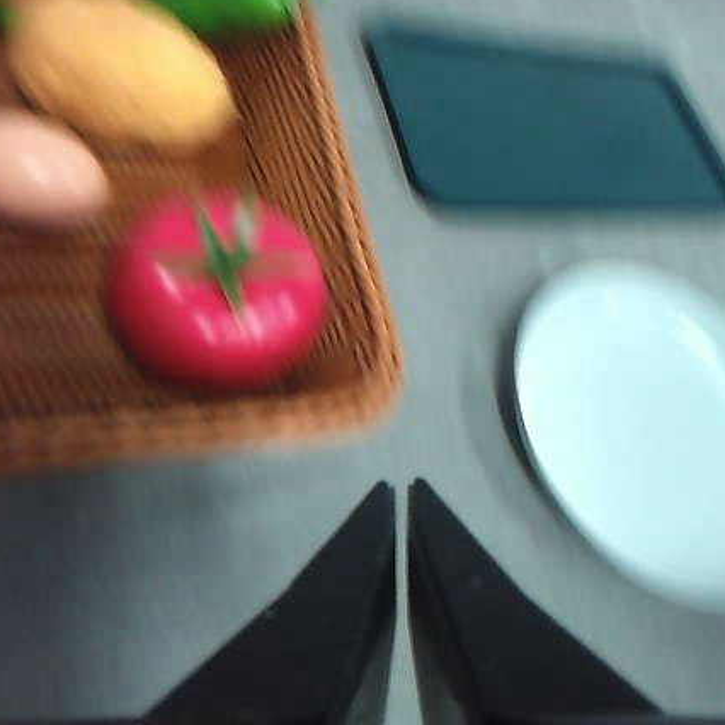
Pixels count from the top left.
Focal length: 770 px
Operator: Across the image, toward the basket at pixel (348, 273), which way does the tomato at pixel (218, 286) need to go? Left or right?
Robot: right
Operator: Taking the basket at pixel (348, 273) as the reference point, is the orange fruit at pixel (118, 60) to the right or to the left in the picture?
Robot: left
Operator: Please state whether the tomato at pixel (218, 286) is down or up from the orange fruit at pixel (118, 60) in the image frame.
Robot: down
Operator: Which direction on screen, down or up, brings the basket at pixel (348, 273) to the orange fruit at pixel (118, 60)?
Robot: up
